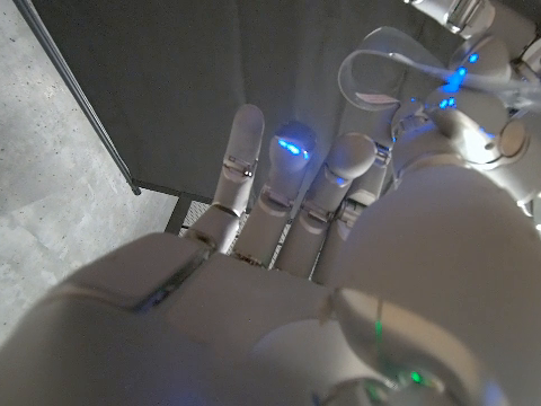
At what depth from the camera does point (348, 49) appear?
411 mm

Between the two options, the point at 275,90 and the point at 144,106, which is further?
the point at 144,106

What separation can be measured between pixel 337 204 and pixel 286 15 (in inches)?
15.63

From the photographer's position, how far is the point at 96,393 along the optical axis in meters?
0.049

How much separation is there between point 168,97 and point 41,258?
0.551m

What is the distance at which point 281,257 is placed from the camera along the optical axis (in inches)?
4.36

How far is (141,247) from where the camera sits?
0.076 metres

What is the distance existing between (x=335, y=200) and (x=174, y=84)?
0.545m

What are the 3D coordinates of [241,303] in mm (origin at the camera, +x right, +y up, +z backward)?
(-7, -25, -68)

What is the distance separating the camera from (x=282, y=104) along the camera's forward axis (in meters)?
0.517

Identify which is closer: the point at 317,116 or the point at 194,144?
the point at 317,116

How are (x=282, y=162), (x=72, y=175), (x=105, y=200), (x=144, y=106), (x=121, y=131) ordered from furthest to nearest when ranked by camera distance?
(x=105, y=200), (x=72, y=175), (x=121, y=131), (x=144, y=106), (x=282, y=162)

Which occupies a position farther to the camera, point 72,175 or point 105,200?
point 105,200

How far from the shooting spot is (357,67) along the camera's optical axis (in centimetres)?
42.8

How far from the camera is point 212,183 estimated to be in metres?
0.780

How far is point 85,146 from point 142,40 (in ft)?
1.578

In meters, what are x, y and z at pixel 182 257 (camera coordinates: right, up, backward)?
(-0.024, -0.014, -0.076)

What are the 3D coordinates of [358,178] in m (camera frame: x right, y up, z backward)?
(0.043, 0.011, -0.117)

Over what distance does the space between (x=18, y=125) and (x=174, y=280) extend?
80.0 cm

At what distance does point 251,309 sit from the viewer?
6.7cm

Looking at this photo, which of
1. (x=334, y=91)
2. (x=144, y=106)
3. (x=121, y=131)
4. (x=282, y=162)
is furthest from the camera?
(x=121, y=131)

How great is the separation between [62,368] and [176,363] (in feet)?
0.060

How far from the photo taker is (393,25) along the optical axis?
0.371 meters
